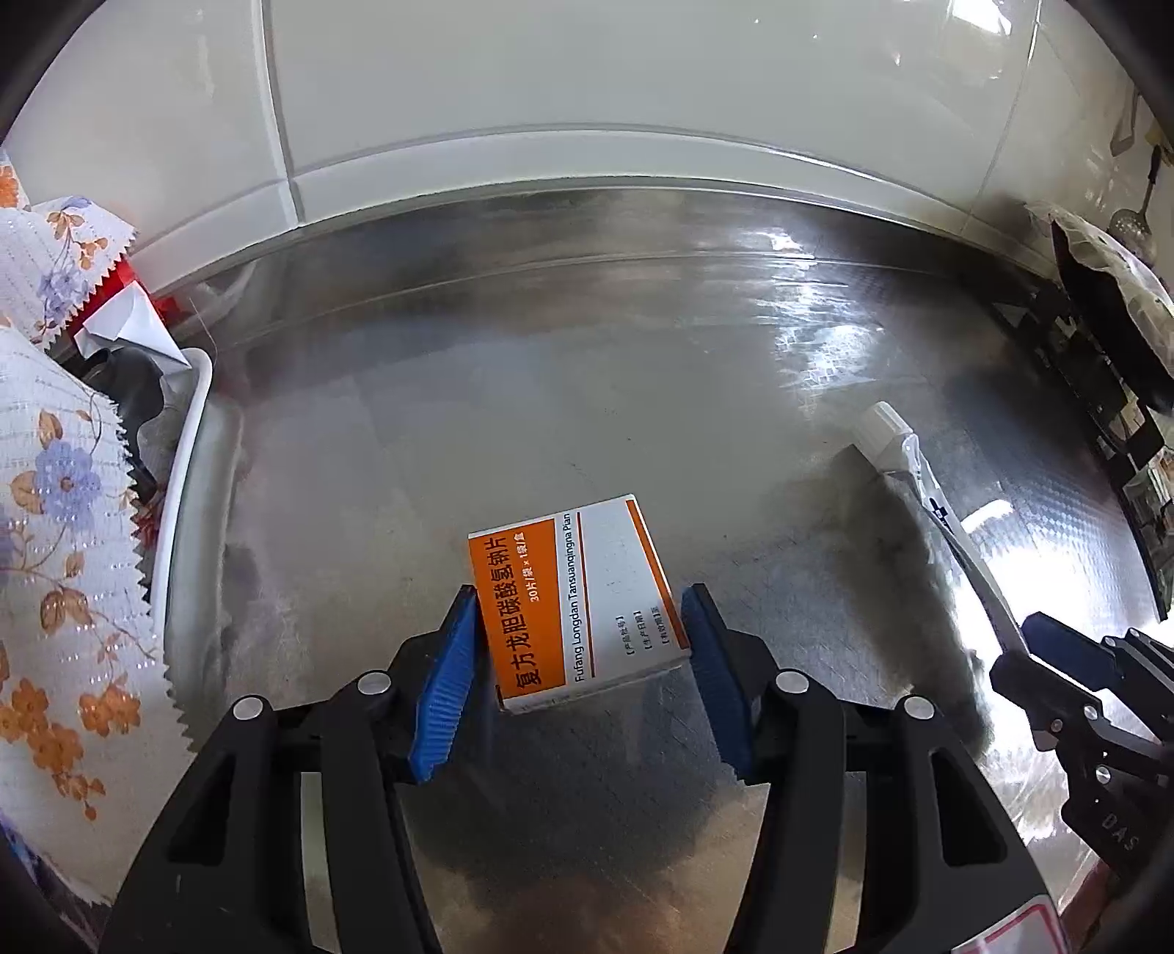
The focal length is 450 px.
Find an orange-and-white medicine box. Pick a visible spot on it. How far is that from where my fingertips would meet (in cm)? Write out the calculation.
Where the fingertips would meet: at (582, 599), depth ~ 13.1 cm
Orange-and-white medicine box: at (580, 599), depth ~ 10.8 cm
Ahead = object depth - fingertip depth = 10.8 - 13.1 = -2.3 cm
Right of the fingertips ~ -0.1 cm
Down from the fingertips ~ -0.6 cm
Total distance = sqrt(ahead**2 + right**2 + down**2) = sqrt((-2.3)**2 + (-0.1)**2 + (-0.6)**2) = 2.4 cm
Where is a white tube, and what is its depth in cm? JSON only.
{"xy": [920, 478], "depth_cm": 14.9}
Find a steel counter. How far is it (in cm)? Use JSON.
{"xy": [587, 382], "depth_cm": 18.1}
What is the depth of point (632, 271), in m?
0.23
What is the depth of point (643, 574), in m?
0.11
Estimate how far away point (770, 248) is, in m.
0.26
